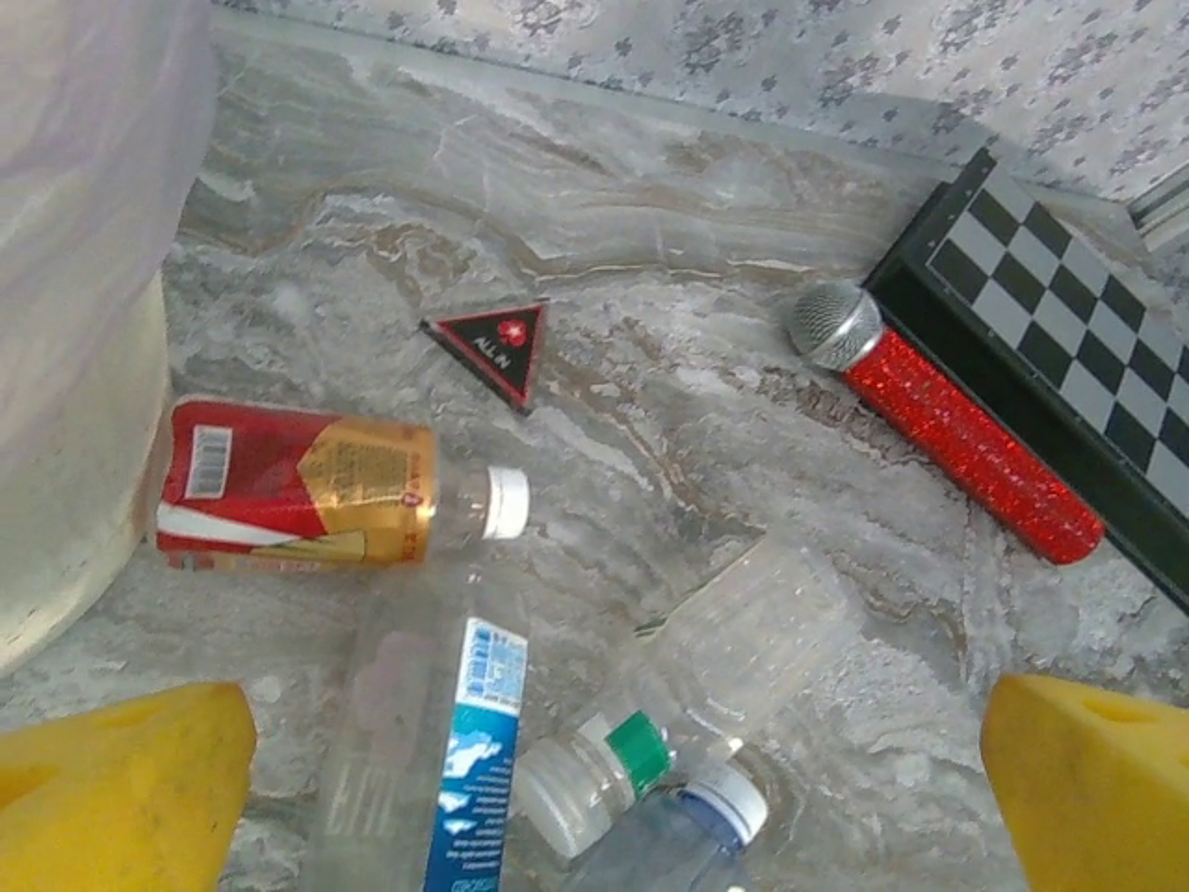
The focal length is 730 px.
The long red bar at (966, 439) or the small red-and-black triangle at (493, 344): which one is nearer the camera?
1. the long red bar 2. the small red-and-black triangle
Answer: 2.
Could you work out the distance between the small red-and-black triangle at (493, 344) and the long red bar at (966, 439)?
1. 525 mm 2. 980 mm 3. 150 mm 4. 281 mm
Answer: 4.
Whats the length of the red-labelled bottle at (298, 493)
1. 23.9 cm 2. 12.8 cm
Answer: 2.
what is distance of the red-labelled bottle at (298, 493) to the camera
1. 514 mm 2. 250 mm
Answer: 2.
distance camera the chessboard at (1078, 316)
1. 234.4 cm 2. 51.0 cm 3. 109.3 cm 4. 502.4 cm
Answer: 2.
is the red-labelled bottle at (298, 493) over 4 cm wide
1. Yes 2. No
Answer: 1.
